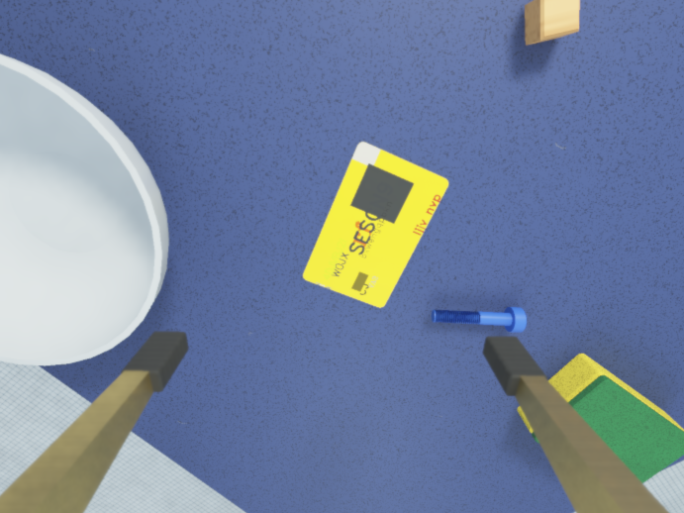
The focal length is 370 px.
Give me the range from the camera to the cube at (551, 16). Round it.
16cm
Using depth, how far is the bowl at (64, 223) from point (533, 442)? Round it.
34cm
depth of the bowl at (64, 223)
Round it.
20cm
